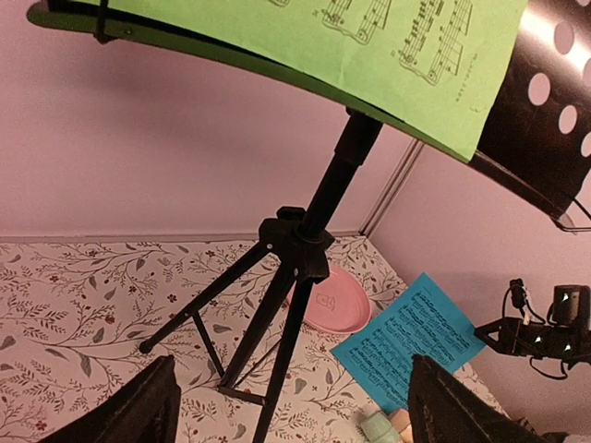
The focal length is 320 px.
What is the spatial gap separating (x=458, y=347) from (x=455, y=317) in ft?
0.189

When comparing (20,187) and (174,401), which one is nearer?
(174,401)

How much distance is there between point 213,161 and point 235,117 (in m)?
0.095

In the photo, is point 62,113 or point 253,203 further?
point 253,203

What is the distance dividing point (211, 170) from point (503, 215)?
2.174 ft

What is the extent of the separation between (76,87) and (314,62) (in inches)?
16.95

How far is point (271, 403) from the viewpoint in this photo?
0.890ft

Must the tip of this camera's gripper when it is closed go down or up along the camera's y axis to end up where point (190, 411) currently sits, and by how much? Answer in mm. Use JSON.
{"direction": "down", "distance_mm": 214}

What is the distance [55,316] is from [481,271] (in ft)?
2.902

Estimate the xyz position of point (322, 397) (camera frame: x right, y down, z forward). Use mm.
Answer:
(49, 294, 455)

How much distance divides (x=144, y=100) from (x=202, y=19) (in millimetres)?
394

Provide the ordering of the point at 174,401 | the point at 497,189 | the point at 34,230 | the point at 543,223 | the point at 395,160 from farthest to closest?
the point at 395,160 → the point at 497,189 → the point at 543,223 → the point at 34,230 → the point at 174,401

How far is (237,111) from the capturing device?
1.743 feet

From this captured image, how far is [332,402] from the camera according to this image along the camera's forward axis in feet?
1.480

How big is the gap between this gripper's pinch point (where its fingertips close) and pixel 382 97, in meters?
0.121

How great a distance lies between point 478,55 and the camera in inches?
5.01

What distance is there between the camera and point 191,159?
21.57 inches

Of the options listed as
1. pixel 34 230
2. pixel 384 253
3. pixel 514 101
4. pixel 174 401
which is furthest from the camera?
pixel 384 253

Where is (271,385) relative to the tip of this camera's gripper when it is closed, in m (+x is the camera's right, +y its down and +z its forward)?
(-0.021, 0.107, 0.174)

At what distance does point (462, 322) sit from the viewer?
511mm

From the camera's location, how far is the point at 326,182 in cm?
22.0

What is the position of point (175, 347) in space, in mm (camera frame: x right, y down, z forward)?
(-178, 199, 431)

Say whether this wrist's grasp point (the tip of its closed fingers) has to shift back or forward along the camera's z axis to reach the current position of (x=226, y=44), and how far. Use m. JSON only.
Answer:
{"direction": "forward", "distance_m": 0.027}

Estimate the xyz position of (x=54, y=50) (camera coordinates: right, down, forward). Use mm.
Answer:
(-338, -237, 314)

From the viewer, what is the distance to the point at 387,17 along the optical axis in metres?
0.118

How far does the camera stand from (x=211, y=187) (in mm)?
611

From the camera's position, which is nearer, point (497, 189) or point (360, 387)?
point (360, 387)
